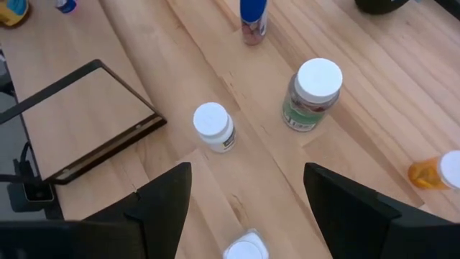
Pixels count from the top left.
(1) Distance from the jaw tips to the blue-capped bottle at 249,11 along the approach axis?
[a] 5.9 inches
[b] 22.6 inches
[c] 11.6 inches
Solution: c
(2) from the fingertips, is the small white bottle at 213,121 under 14 inches away
[a] Yes
[b] No
Solution: a
(3) up or down in the picture so the gripper points at the blue-capped bottle at 249,11
[a] up
[b] down
Solution: a
